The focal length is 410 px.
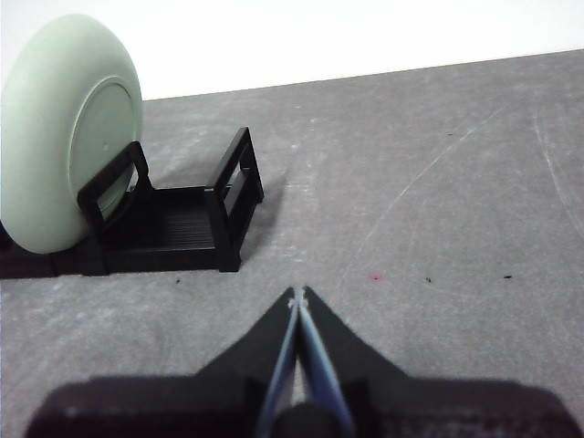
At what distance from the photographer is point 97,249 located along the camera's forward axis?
1.142 ft

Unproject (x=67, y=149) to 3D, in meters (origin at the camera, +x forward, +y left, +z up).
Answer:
(0.295, 0.166, 0.049)

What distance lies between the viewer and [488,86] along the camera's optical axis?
0.601 metres

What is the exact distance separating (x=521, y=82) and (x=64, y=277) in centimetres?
62.4

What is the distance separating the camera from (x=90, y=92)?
0.308m

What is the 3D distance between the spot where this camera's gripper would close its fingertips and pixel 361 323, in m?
0.153

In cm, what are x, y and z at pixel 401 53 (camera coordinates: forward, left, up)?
(72.2, -17.9, 28.8)

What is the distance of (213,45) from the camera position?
0.750m

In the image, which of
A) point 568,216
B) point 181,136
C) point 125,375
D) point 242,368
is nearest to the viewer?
point 242,368

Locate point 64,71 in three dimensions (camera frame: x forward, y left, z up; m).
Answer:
(0.279, 0.159, 0.099)

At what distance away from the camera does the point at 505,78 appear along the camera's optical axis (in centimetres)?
61.2

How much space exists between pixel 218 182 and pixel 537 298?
0.233m

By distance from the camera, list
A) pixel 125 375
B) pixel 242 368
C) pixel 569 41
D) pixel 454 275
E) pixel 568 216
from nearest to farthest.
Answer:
pixel 242 368, pixel 125 375, pixel 454 275, pixel 568 216, pixel 569 41

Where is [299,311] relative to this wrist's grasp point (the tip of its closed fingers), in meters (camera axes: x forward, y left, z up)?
(-0.022, 0.000, 0.000)

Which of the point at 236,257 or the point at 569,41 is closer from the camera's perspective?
the point at 236,257

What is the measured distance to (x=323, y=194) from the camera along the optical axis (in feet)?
1.374

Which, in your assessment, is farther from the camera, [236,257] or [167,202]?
[167,202]

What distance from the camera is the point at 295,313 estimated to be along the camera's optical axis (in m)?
0.110

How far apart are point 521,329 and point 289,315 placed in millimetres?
206

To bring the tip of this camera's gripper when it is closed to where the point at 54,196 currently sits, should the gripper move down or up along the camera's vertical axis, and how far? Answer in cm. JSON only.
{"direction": "up", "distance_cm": 4.1}

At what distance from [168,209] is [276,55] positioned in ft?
1.447

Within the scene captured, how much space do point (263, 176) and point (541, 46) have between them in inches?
21.63

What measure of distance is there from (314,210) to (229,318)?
14.4 cm

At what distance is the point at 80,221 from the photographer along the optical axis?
13.31 inches

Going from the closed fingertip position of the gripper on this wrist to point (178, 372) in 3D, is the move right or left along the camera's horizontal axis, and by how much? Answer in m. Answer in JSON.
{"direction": "left", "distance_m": 0.077}

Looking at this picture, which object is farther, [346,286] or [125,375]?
[346,286]

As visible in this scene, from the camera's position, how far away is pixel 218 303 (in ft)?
1.020
